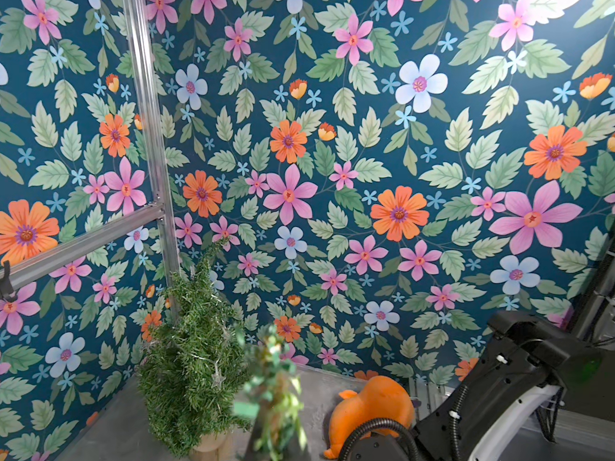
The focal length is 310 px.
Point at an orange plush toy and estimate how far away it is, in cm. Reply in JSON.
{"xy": [384, 399], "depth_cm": 69.4}
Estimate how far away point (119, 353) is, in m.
0.819
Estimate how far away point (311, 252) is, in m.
0.811
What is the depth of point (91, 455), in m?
0.669
